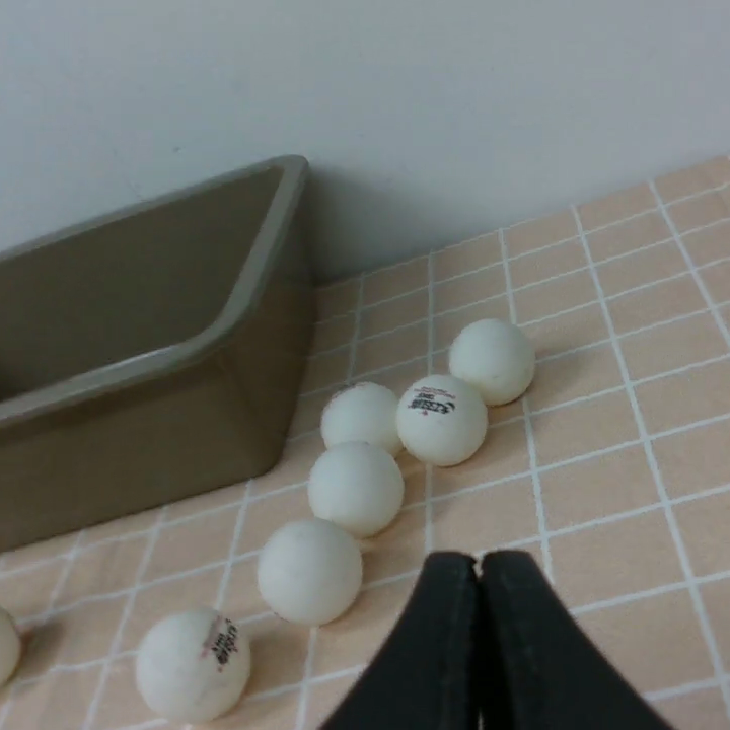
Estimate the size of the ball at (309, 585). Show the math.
True size ≈ 3.9 cm
Opposite edges: (309, 519), (309, 625)
Size in the image = 625 - 519 = 106 px
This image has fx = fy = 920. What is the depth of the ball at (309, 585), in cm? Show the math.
Depth = focal length * true size / size in the image = 920 * 3.9 / 106 = 33.8 cm
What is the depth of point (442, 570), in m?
0.11
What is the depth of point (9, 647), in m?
0.39
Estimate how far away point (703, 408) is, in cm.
37.5
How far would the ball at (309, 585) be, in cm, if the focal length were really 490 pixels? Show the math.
Depth = focal length * true size / size in the image = 490 * 3.9 / 106 = 18.0 cm
